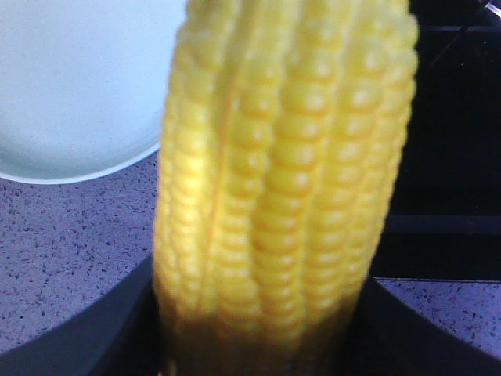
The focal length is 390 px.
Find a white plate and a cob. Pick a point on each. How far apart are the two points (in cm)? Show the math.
White plate: pixel (86, 64), depth ≈ 24.9 cm
Cob: pixel (291, 92), depth ≈ 6.4 cm
Gap in the image plane ≈ 12.5 cm
Depth gap = 24.9 − 6.4 = 18.5 cm
Straight-line distance = √(gap in the image plane² + depth gap²) = √(12.5² + 18.5²) = 22.3 cm
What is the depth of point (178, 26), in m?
0.255
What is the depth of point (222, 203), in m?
0.070
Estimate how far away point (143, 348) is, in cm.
6.4
